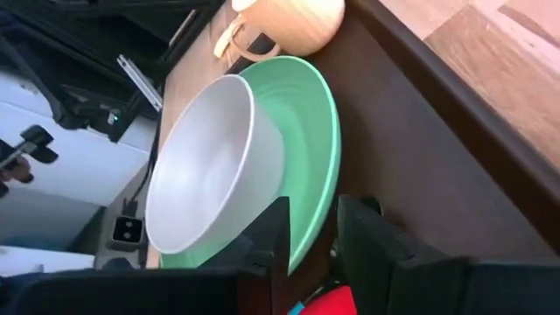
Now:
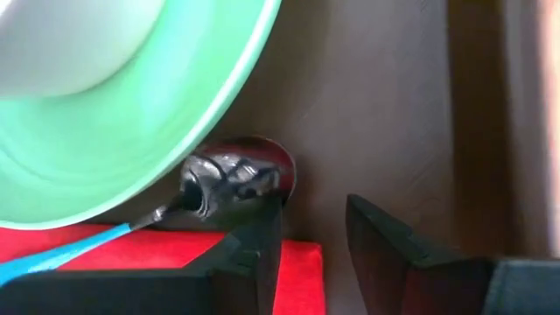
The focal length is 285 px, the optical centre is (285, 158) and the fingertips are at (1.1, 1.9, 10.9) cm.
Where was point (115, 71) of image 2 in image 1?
[274, 195]
